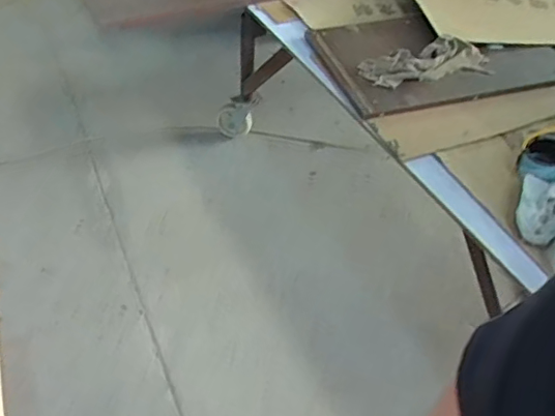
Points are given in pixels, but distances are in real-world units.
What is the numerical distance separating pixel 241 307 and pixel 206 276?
144mm

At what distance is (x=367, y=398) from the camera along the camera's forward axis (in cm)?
144.3

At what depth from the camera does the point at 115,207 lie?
1892 mm

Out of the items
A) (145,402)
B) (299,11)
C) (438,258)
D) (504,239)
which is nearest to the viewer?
(504,239)

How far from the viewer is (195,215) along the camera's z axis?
5.964ft

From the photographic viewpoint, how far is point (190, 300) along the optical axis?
1635 mm

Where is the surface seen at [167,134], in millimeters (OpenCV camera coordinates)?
(-376, -252, 2026)

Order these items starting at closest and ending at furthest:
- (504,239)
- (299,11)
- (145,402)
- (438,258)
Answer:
1. (504,239)
2. (145,402)
3. (299,11)
4. (438,258)

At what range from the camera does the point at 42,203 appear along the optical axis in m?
1.912

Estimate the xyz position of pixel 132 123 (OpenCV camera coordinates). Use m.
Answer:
(-0.491, -0.285, 2.008)

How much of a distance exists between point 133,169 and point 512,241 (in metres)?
1.252

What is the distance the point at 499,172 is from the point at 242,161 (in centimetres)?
102.3

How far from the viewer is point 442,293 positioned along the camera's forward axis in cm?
170.2

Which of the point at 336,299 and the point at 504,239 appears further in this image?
the point at 336,299

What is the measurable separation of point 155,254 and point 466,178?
921 mm

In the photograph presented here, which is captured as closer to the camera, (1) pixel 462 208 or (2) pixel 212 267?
(1) pixel 462 208

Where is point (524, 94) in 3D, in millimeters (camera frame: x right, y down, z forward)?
(558, -256, 1343)

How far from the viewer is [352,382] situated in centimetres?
147.1

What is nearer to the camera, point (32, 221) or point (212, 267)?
point (212, 267)

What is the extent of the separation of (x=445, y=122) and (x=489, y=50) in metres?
0.296

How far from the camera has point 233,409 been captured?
1.439m

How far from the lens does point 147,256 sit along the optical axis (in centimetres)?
171.1

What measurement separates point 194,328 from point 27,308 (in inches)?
18.37
